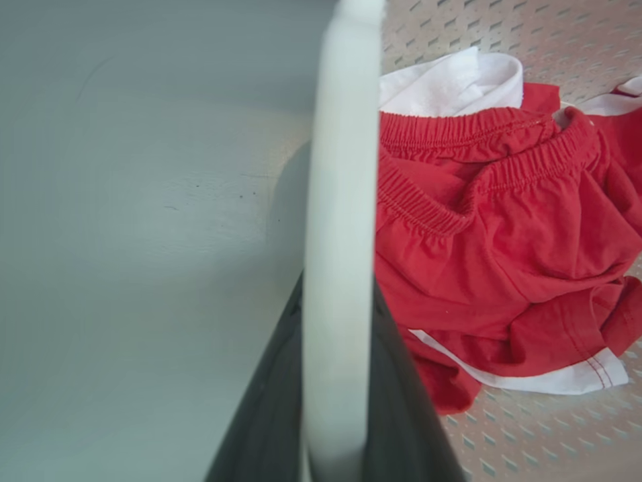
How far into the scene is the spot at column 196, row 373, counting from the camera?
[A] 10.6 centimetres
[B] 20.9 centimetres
[B] 20.9 centimetres

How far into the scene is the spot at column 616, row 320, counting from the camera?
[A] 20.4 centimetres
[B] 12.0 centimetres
[A] 20.4 centimetres

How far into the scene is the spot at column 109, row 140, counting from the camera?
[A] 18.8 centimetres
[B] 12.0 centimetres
[A] 18.8 centimetres

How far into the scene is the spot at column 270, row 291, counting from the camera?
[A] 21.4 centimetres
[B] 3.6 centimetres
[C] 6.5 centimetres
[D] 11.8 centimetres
[A] 21.4 centimetres

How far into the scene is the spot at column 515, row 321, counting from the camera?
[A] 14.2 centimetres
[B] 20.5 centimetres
[B] 20.5 centimetres

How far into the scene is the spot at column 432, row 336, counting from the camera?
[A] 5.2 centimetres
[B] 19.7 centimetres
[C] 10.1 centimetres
[B] 19.7 centimetres

